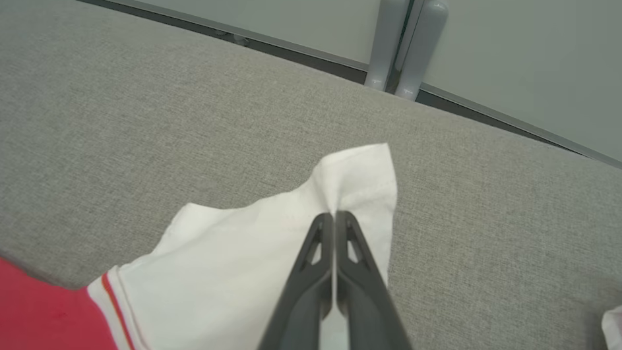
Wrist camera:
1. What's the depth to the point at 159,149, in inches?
Around 9.0 in.
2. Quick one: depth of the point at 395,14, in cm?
Estimated at 54.4 cm.
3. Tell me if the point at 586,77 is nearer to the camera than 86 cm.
yep
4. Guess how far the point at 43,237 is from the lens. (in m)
Its depth is about 0.196 m.
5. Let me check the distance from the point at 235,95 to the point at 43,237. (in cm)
approx 15.7 cm
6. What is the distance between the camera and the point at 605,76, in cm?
It's 48.0 cm away.
